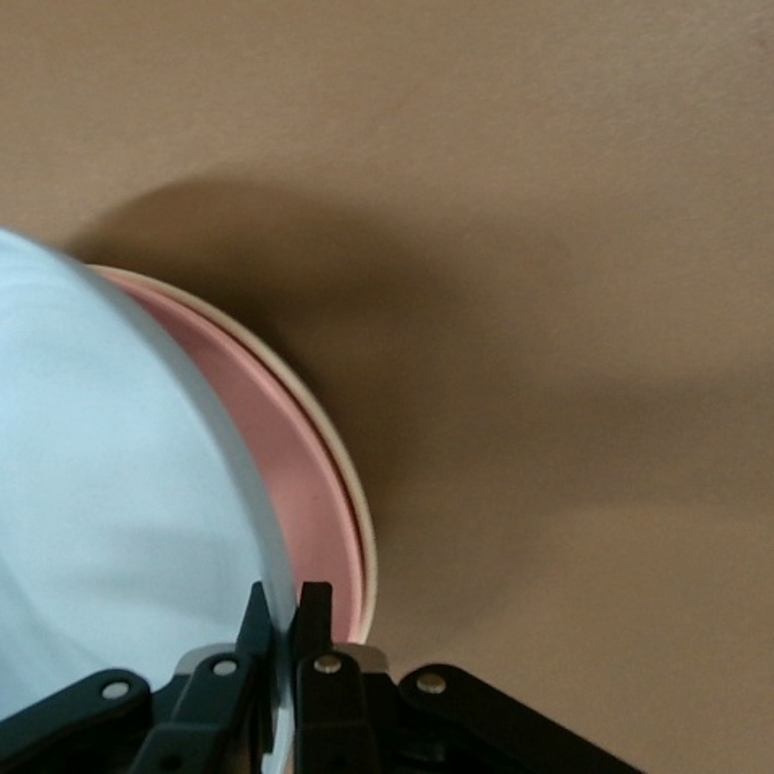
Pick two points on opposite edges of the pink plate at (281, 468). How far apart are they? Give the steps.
Real size ~ 12.4 cm
Opposite edges: (175, 287), (375, 603)
Size in pixels = sqrt((375 - 175)**2 + (603 - 287)**2) = 374 px
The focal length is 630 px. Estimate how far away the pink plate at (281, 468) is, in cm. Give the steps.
Depth = focal length * real size / size in pixels = 630 * 12.4 / 374 = 20.9 cm
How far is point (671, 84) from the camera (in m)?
0.155
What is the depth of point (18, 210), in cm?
22.6
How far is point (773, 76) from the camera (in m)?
0.148
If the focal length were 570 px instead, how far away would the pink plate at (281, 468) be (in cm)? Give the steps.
Depth = focal length * real size / size in pixels = 570 * 12.4 / 374 = 18.9 cm
